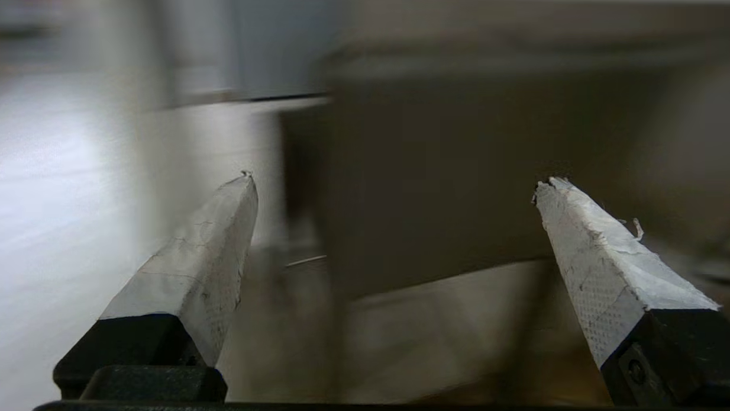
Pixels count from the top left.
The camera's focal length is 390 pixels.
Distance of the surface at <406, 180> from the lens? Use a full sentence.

The estimated depth of the surface at <406, 180> from the camera is 31.9 cm.

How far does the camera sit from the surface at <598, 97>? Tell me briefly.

The depth at the surface at <598, 97> is 32.3 cm.

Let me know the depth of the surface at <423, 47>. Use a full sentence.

Seen from the camera, the surface at <423, 47> lies at a depth of 25.4 cm.

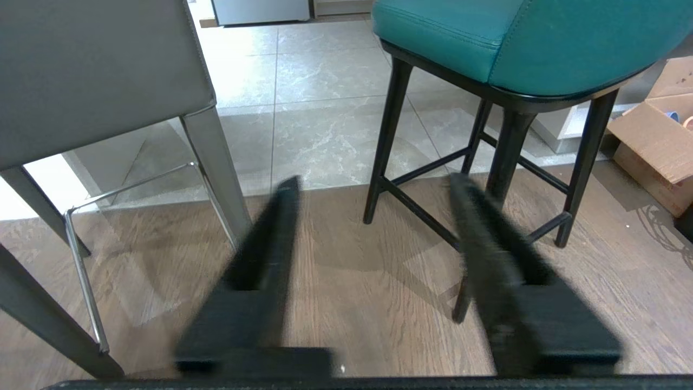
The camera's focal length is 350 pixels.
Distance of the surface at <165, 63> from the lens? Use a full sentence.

The estimated depth of the surface at <165, 63> from the camera is 42.9 cm.

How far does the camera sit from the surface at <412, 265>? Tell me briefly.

The depth at the surface at <412, 265> is 91.8 cm.

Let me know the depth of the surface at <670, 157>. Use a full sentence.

Seen from the camera, the surface at <670, 157> lies at a depth of 93.9 cm.

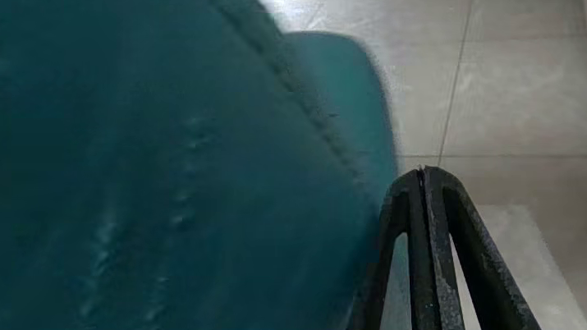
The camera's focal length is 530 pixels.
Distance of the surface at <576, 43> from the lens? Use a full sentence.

The estimated depth of the surface at <576, 43> from the camera is 143.6 cm.

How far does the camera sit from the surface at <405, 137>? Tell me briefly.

The depth at the surface at <405, 137> is 130.1 cm.

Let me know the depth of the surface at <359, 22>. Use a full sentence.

Seen from the camera, the surface at <359, 22> lies at a depth of 190.5 cm.

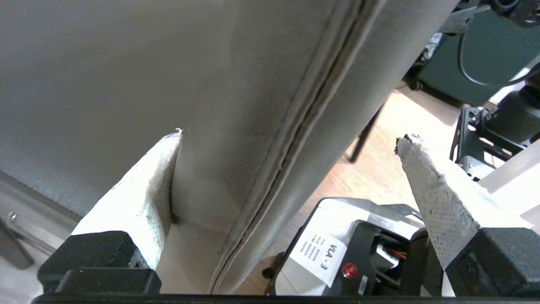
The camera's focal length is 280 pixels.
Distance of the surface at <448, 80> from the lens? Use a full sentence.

The estimated depth of the surface at <448, 80> from the camera is 144.8 cm.

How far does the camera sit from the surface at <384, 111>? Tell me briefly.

The depth at the surface at <384, 111> is 142.4 cm.

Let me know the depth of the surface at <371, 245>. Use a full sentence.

Seen from the camera, the surface at <371, 245> lies at a depth of 61.7 cm.

